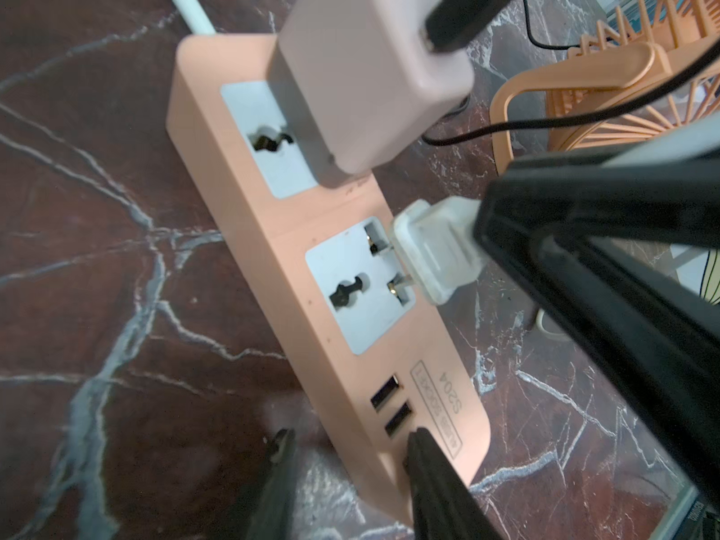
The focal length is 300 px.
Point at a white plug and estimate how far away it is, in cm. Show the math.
Position in the image: (443, 257)
Edge pixels: (422, 200), (471, 282)
Span in pixels = √((471 - 422)² + (282 - 200)²) = 96 px
Actual span ≈ 2.6 cm
Distance from the camera = focal length × actual span / span in pixels = 300 × 2.6 / 96 = 8.1 cm
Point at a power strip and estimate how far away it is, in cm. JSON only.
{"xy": [365, 340], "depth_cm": 9.5}
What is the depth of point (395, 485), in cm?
9.1
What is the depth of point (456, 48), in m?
0.063
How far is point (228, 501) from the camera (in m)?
0.093
